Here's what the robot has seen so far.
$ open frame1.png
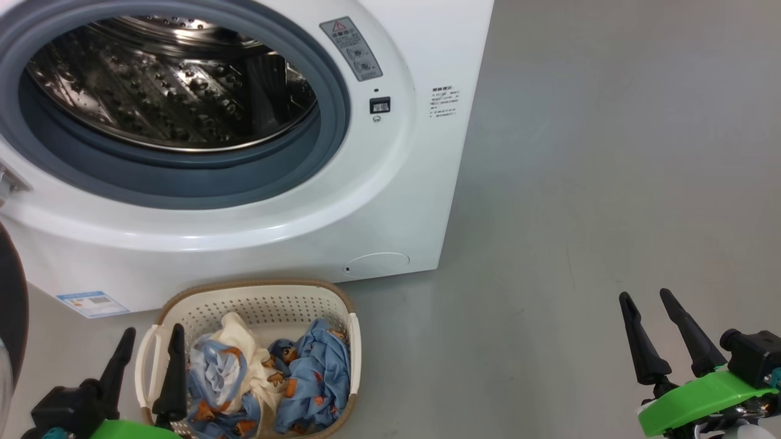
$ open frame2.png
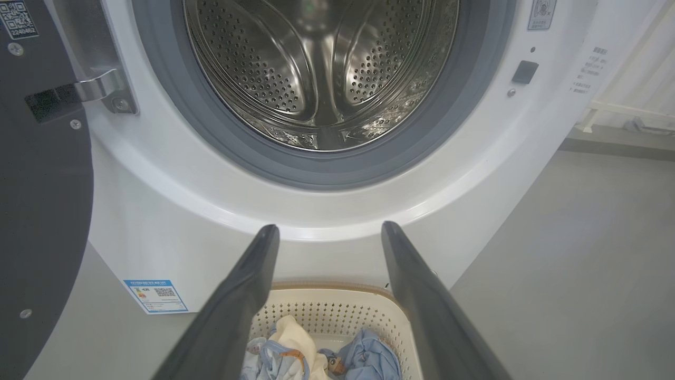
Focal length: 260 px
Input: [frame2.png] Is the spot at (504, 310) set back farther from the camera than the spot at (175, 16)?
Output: yes
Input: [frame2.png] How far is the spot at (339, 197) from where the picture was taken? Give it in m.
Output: 0.351m
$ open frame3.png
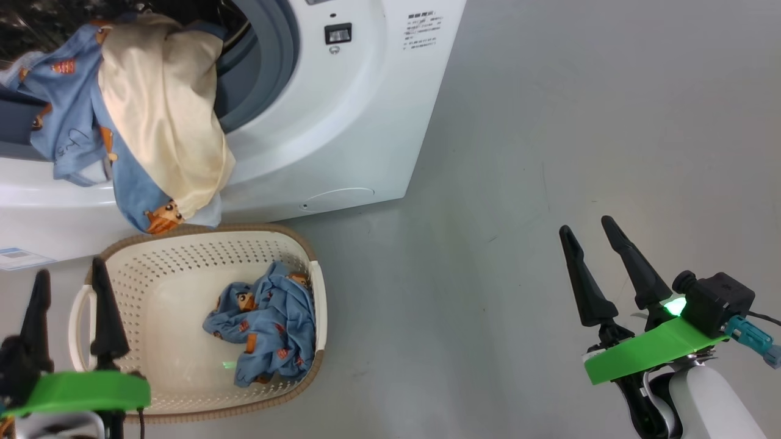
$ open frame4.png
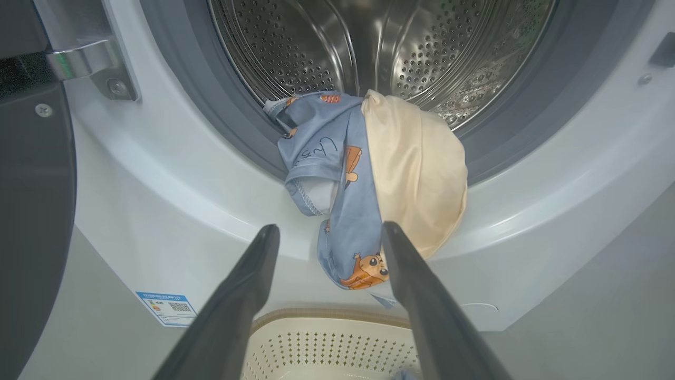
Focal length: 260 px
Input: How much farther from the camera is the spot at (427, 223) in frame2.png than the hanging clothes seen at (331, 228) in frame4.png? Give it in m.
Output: 0.151m
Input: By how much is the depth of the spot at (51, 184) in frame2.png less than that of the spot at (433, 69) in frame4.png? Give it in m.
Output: 0.299m
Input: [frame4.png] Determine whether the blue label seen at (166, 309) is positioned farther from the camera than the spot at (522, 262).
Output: yes
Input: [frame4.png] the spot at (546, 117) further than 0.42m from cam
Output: no
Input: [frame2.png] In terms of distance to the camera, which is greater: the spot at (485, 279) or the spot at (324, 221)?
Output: the spot at (485, 279)
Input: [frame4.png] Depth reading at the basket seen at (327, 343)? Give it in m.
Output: 0.367m
